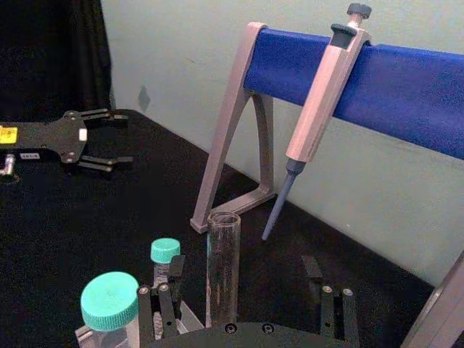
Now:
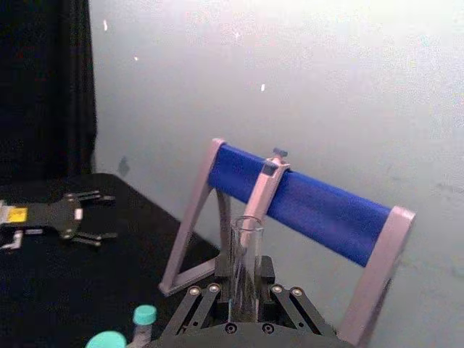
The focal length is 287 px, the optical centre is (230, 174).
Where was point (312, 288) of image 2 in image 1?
[379, 221]
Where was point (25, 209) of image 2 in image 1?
[15, 129]
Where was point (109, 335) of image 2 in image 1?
[115, 277]
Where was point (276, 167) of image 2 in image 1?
[353, 34]
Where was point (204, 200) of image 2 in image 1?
[239, 111]
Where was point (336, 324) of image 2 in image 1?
[409, 264]
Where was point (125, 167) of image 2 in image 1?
[144, 99]
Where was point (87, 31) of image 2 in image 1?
out of view
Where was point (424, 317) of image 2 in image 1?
out of view
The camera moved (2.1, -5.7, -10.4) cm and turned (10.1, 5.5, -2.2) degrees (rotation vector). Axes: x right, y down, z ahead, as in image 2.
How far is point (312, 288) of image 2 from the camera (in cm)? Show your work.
Match in image 1: (379, 221)
Lens distortion: small
Without the rotation = (379, 221) rotated by (-10.1, -5.5, 2.2) degrees = (349, 277)
Parallax in x = 349 - 312 = 37 px
Pixels from centre = 349 - 230 = 119 px
Depth = (focal length · move right - pixels from centre · move ahead) / parallax = (287 · 2.1 - 119 · (-10.4)) / 37 = (602.7 - (-1237.6)) / 37 = 1840.3 / 37 = 49.7 cm
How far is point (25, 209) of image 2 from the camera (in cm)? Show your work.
Match in image 1: (15, 129)
Lens distortion: small
Without the rotation = (15, 129) rotated by (-10.1, -5.5, 2.2) degrees = (-27, 169)
Parallax in x = -27 - 25 = -52 px
Pixels from centre = -27 - 230 = -257 px
Depth = (focal length · move right - pixels from centre · move ahead) / parallax = (287 · 2.1 - (-257) · (-10.4)) / (-52) = (602.7 - 2672.8) / (-52) = -2070.1 / (-52) = 39.8 cm
